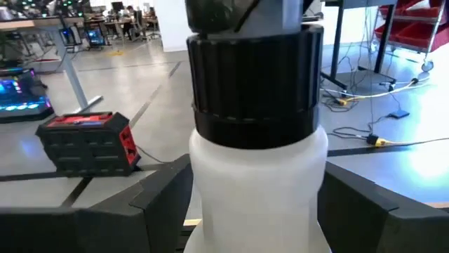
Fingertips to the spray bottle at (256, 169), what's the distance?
0.045 metres
